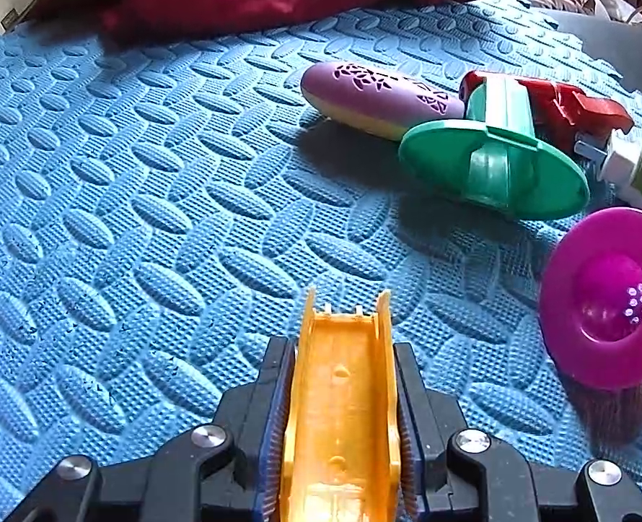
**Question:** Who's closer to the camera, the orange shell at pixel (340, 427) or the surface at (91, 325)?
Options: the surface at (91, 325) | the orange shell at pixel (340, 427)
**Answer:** the orange shell at pixel (340, 427)

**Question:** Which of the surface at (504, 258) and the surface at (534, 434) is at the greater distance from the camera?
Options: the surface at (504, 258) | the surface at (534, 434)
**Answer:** the surface at (504, 258)

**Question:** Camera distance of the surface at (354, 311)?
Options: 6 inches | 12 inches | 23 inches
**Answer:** 6 inches

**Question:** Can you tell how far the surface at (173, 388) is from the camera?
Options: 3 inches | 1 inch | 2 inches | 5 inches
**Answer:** 5 inches

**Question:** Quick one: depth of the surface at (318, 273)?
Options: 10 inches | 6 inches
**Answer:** 6 inches

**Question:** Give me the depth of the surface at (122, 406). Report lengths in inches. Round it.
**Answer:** 5 inches

